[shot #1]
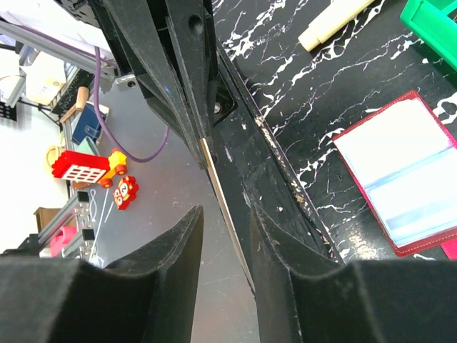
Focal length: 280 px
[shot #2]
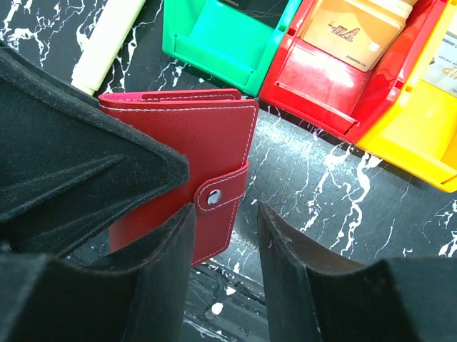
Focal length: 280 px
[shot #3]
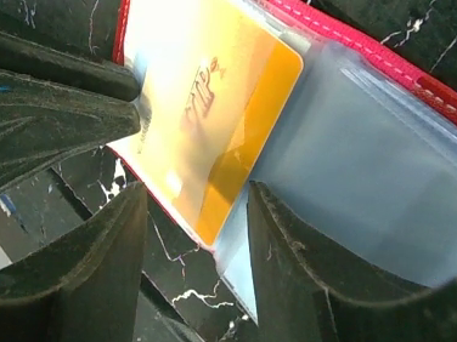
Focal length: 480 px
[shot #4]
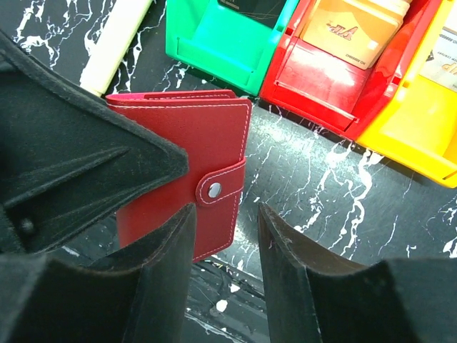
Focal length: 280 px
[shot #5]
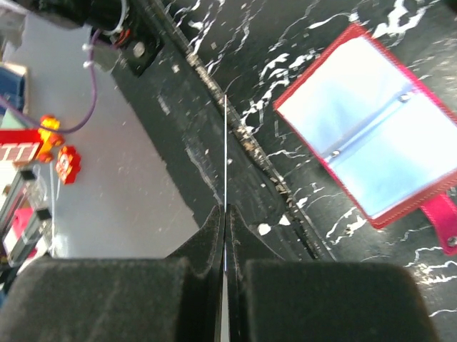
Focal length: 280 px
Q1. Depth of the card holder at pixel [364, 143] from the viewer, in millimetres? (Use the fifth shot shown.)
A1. The estimated depth of the card holder at pixel [364, 143] from the camera is 251 mm.

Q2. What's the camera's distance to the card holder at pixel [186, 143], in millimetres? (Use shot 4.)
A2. The estimated depth of the card holder at pixel [186, 143] from the camera is 142 mm.

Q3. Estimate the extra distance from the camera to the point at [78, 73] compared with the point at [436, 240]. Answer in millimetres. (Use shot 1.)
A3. How much farther the point at [78, 73] is than the point at [436, 240] from the camera: 542 mm.

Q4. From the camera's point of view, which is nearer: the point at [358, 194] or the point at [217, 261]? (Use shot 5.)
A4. Of the point at [358, 194] and the point at [217, 261], the shallower in depth is the point at [217, 261].

